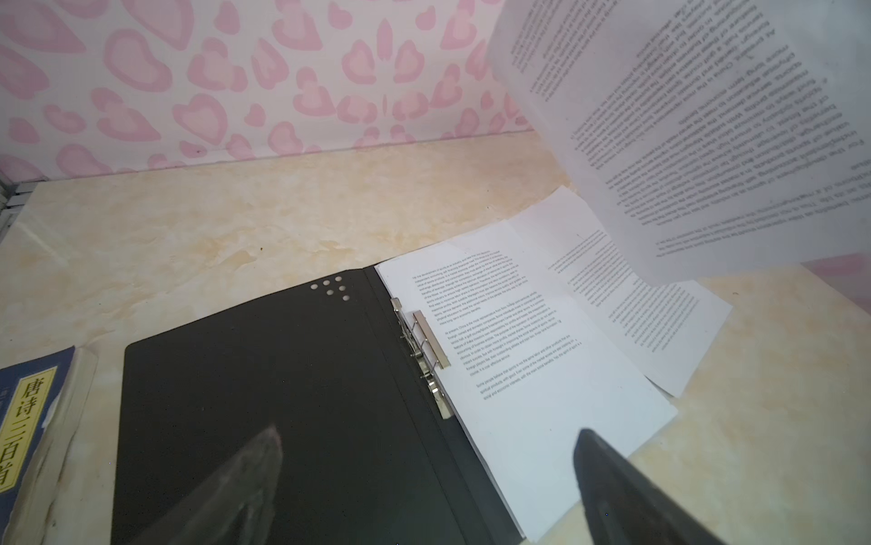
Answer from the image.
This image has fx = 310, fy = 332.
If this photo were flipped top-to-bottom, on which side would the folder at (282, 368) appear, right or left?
left

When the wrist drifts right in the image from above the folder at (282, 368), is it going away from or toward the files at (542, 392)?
toward

